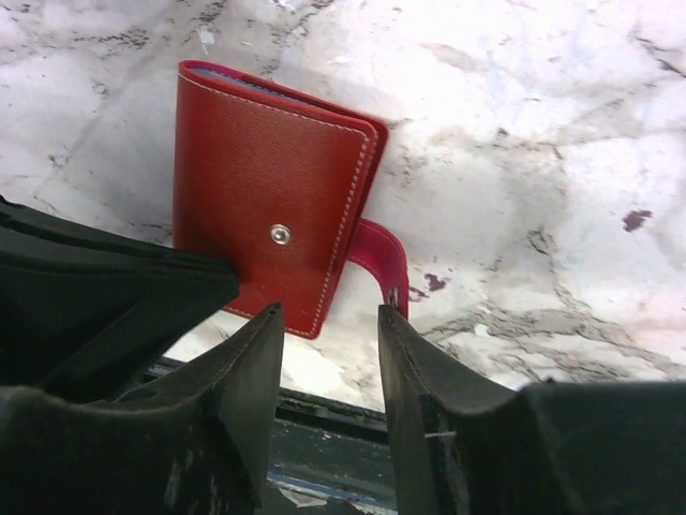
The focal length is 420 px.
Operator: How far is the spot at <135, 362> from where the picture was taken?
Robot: 15.3cm
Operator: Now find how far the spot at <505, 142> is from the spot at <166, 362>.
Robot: 22.0cm
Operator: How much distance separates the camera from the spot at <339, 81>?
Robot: 15.0cm
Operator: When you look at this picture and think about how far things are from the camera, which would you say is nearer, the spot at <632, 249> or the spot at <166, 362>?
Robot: The spot at <632, 249>
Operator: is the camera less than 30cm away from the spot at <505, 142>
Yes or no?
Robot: Yes
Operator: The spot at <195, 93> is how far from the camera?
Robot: 13.9cm
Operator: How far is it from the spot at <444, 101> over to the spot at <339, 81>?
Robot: 3.8cm
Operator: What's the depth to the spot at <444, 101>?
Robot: 14.6cm
